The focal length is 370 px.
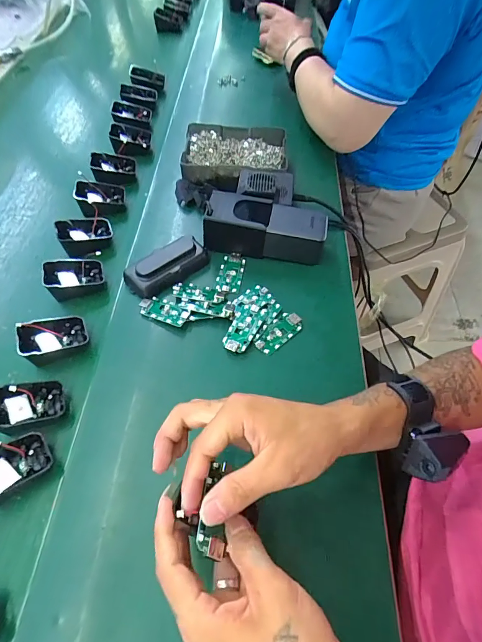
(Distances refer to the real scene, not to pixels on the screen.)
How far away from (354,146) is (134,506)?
0.60m

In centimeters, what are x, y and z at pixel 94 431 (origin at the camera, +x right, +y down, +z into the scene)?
(-14.6, 11.0, 36.8)

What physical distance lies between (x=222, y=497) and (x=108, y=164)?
0.54m

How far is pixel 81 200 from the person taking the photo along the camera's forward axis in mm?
529

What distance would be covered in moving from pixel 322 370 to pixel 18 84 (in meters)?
1.01

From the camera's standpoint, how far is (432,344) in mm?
1242

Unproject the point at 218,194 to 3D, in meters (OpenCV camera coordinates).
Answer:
(-0.030, -0.166, 0.484)

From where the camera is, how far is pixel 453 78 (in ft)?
1.84

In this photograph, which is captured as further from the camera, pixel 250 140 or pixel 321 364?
pixel 250 140

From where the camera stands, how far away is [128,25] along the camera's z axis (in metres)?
1.49

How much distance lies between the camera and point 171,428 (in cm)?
28.6

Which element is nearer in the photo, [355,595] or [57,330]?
[355,595]

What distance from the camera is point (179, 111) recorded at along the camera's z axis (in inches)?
28.81

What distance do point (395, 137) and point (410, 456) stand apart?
56.9cm

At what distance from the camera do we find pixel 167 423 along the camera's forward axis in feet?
0.94

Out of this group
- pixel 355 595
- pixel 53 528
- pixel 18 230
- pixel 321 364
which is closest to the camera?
pixel 355 595

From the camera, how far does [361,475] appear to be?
0.34m

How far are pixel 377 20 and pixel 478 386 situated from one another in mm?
497

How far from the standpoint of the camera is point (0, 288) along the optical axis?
1.584 feet

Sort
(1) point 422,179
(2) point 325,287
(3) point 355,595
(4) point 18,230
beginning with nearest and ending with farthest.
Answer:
1. (3) point 355,595
2. (2) point 325,287
3. (4) point 18,230
4. (1) point 422,179

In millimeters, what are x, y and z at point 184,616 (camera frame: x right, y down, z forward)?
(-32, 171, 213)

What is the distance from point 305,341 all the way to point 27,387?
0.30 metres

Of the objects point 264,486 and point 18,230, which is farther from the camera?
point 18,230
